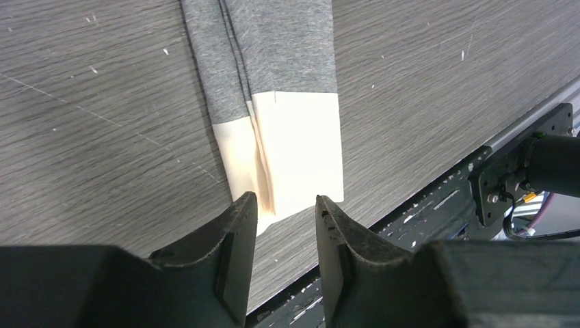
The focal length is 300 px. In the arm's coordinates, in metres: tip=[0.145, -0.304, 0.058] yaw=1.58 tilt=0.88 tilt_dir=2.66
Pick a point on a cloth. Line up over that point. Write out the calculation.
Cloth: pixel (262, 47)
Spot straight below the gripper: (256, 188)
Gap right in the image ≈ 0.003 m
Gap up in the image ≈ 0.082 m
Image right, in the arm's axes = (cos(yaw), sin(yaw)) = (cos(1.58), sin(1.58)) = (-0.009, 1.000)
Image up, in the arm's axes = (-sin(yaw), cos(yaw)) = (-1.000, -0.009)
Move = gap right × image right + gap up × image up = 0.003 × (-0.009, 1.000) + 0.082 × (-1.000, -0.009) = (-0.082, 0.002) m
New position = tip + move = (0.145, -0.304) + (-0.082, 0.002) = (0.063, -0.302) m
Distance to move = √((-0.082)² + 0.002²) = 0.082 m
Already lined up (within 0.02 m)? 0.082 ≥ 0.02, so no
